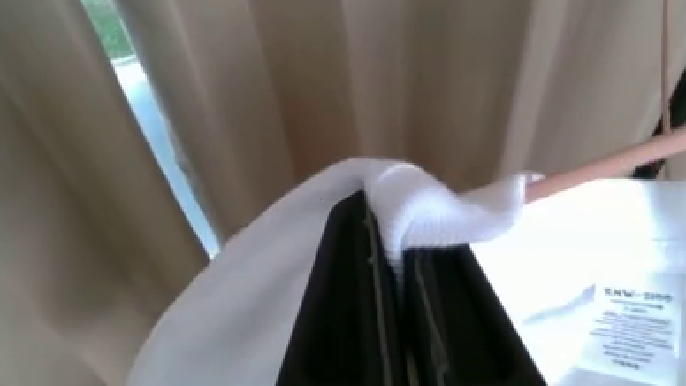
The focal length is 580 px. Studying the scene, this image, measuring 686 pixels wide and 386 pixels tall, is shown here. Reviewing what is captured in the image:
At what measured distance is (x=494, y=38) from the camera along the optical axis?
2.027ft

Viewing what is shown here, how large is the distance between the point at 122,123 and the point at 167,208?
0.440 ft

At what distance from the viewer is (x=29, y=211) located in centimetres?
63.3

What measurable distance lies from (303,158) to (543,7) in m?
0.310

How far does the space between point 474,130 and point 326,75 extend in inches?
8.53

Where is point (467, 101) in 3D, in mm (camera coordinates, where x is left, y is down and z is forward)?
(-147, -107, 681)

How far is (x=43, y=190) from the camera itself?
61.6cm

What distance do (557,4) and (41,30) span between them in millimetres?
494

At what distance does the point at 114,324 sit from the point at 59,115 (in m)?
0.392

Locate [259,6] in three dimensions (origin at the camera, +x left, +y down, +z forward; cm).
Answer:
(7.7, -17.0, 53.6)

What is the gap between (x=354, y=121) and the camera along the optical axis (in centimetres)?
67.0

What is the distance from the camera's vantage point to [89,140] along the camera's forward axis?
1.926ft

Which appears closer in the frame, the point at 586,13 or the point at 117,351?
the point at 586,13

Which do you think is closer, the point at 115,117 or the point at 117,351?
the point at 115,117

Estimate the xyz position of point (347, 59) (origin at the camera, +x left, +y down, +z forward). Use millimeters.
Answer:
(-5, -137, 602)

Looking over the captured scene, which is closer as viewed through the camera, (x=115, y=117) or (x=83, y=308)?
(x=115, y=117)

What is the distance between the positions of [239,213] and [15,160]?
256mm

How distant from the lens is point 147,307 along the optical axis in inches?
32.33

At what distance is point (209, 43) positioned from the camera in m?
0.550

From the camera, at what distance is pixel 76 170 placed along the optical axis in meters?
0.610

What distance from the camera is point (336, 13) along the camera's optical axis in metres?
0.558
